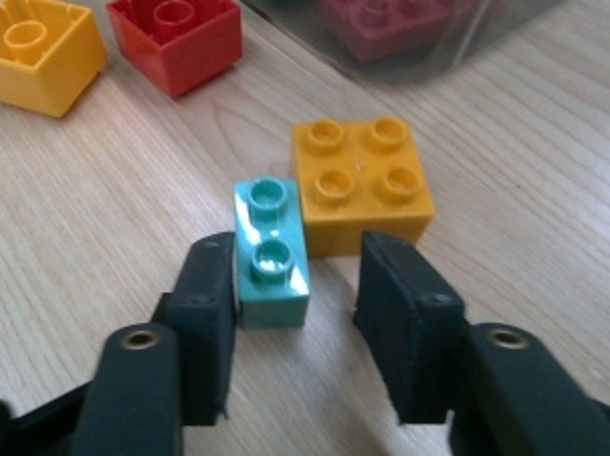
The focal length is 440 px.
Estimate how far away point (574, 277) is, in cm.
11.4
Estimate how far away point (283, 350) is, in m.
0.106
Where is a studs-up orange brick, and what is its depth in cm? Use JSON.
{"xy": [358, 170], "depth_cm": 11.3}
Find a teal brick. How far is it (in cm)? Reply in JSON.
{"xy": [273, 275], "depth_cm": 8.3}
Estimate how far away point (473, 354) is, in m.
0.064
